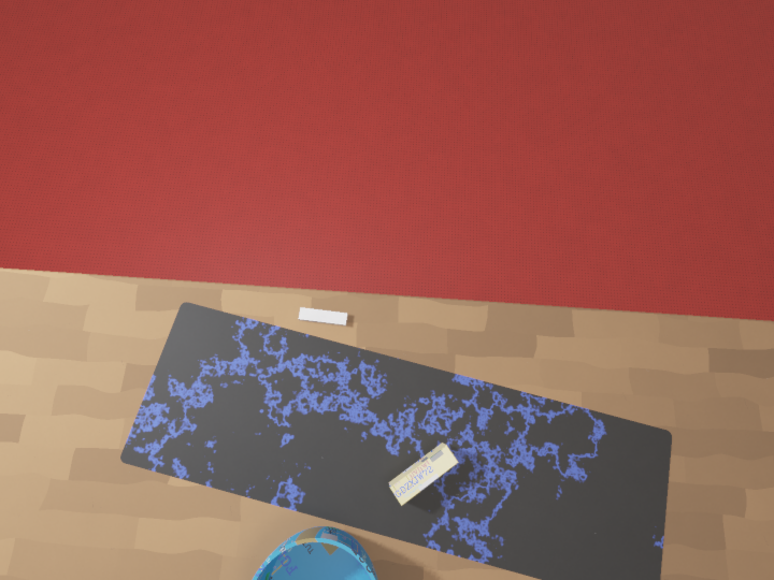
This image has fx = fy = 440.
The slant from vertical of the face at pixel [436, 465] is 90°.
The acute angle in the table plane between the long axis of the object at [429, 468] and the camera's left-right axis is 34°.
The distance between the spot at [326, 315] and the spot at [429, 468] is 22.5 cm.
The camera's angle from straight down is 15°.
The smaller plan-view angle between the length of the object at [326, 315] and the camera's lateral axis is 7°.
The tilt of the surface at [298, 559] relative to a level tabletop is 0°.
